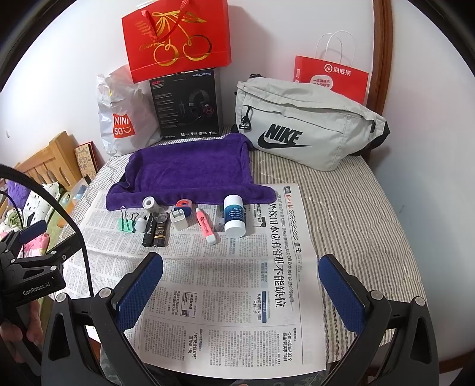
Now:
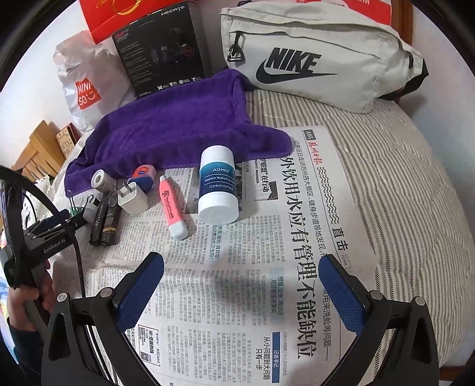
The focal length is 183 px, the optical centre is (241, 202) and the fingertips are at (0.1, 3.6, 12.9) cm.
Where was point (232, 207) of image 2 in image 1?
[242, 228]
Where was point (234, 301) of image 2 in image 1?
[242, 275]
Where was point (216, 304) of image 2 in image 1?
[233, 276]
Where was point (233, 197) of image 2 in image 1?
[243, 223]
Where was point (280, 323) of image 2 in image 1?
[266, 286]
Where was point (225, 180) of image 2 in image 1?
[239, 214]
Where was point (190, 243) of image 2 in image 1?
[217, 247]
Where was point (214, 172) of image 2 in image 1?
[233, 210]
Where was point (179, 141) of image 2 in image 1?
[209, 189]
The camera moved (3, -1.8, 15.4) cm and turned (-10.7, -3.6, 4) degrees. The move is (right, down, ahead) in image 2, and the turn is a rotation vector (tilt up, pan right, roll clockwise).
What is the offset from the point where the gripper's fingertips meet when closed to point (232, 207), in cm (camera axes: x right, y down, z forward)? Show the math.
Same point in image 1: (242, 228)
Lens distortion: small
With the camera's turn undone = (242, 228) rotated by (10.7, 3.6, -4) degrees = (254, 193)
Disparity in x = 254 - 232 = 22 px
Pixels from centre = 254 - 241 = 13 px
Depth = (focal length × move right - pixels from centre × move ahead) / disparity = (183 × 3 - 13 × 15.4) / 22 = (549 - 200.2) / 22 = 348.8 / 22 = 15.9 cm
Right of the camera = (x - centre x) × depth / focal length = (232 - 241) × 15.9 / 183 = -0.8 cm
Down from the camera = (y - centre y) × depth / focal length = (207 - 202) × 15.9 / 183 = 0.4 cm
From the fingertips = (right, down, depth) - fingertips = (-0.8, 0.4, 15.9) - (0.1, 3.6, 12.9) = (-0.9, -3.2, 3.0) cm
Between the fingers? no
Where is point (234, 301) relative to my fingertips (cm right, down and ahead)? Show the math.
Same point in image 1: (242, 275)
Lens distortion: significant, but it mostly cancels in the depth
With the camera's turn undone = (242, 275) rotated by (10.7, 3.6, -4) degrees = (257, 237)
Disparity in y = 237 - 301 = -64 px
Pixels from centre = 237 - 202 = 35 px
Depth = (focal length × move down - pixels from centre × move ahead) / disparity = (183 × (-1.8) - 35 × 15.4) / (-64) = (-329.4 - 539) / (-64) = -868.4 / (-64) = 13.6 cm
Right of the camera ≈ -0.6 cm
Down from the camera ≈ 8.3 cm
From the fingertips = (right, down, depth) - fingertips = (-0.6, 8.3, 13.6) - (0.1, 3.6, 12.9) = (-0.7, 4.7, 0.7) cm
Between the fingers? no
